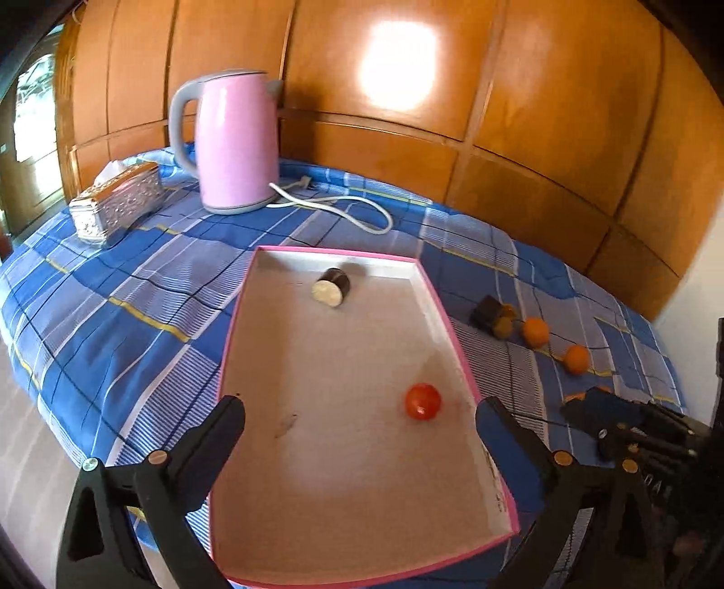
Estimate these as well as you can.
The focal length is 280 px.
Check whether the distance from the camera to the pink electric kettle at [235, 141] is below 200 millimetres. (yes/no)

no

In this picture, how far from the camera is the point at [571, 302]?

383 millimetres

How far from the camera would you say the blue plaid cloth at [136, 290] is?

252 millimetres

